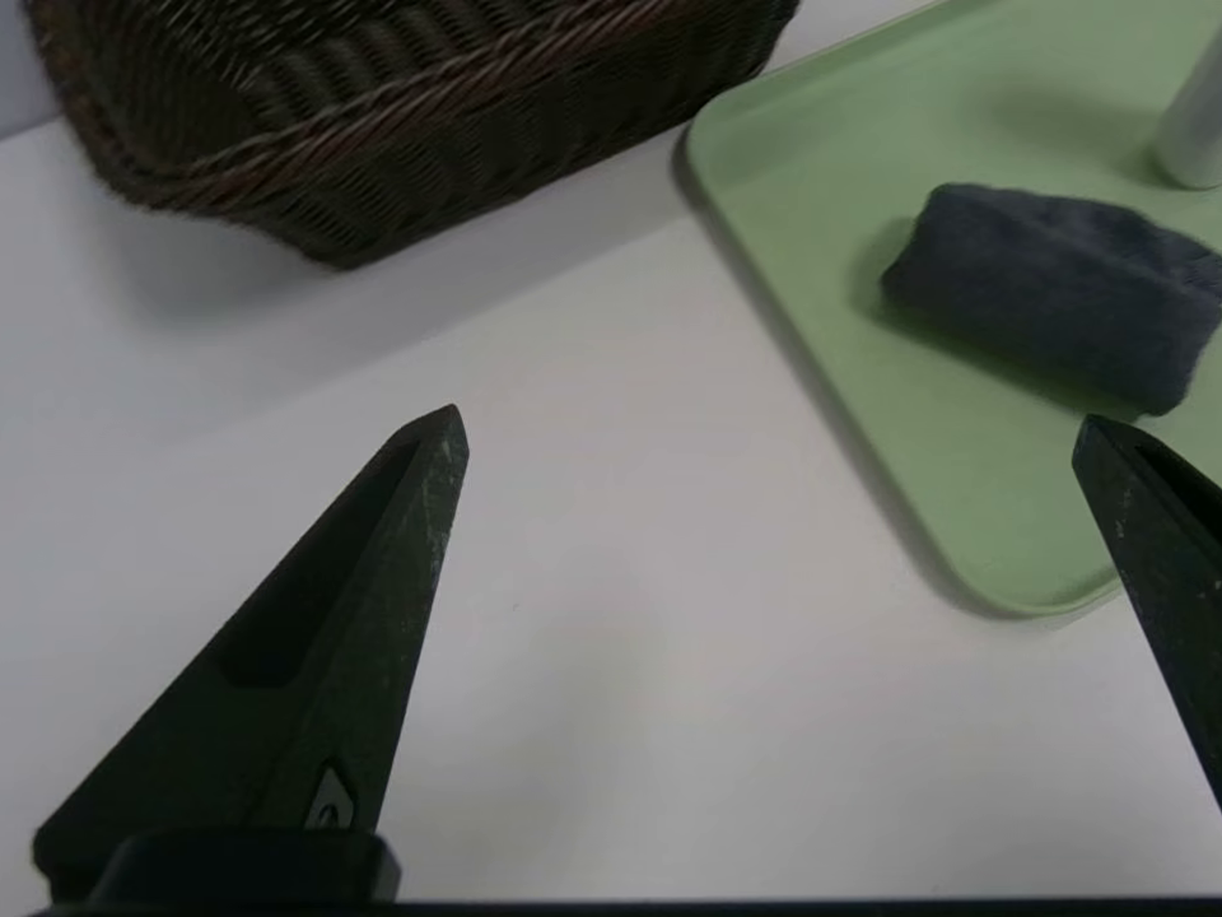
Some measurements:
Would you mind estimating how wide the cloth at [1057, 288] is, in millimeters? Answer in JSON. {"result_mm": 65}
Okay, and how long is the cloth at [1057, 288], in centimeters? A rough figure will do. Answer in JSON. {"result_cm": 11}
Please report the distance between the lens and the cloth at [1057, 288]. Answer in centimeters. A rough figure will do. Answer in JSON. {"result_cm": 29}
